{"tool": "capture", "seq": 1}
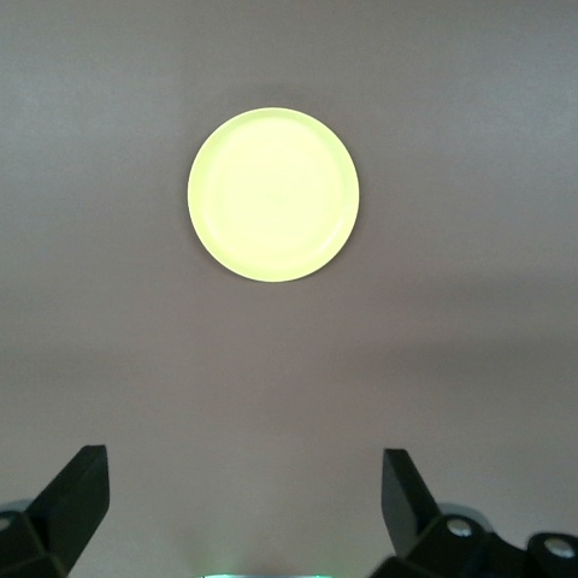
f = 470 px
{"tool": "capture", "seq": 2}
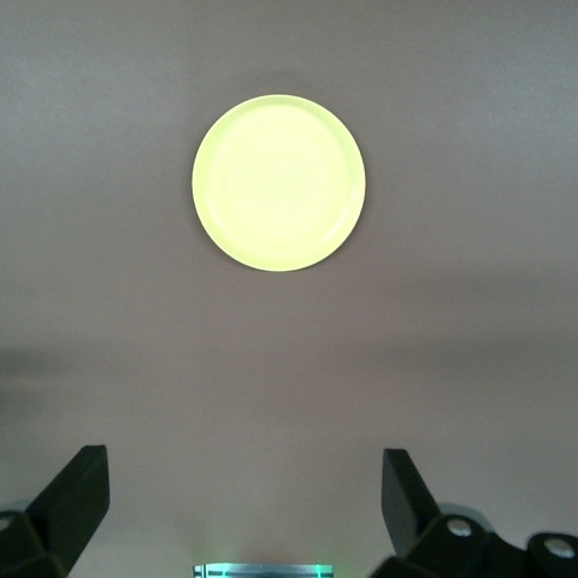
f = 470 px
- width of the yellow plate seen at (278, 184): 0.187 metres
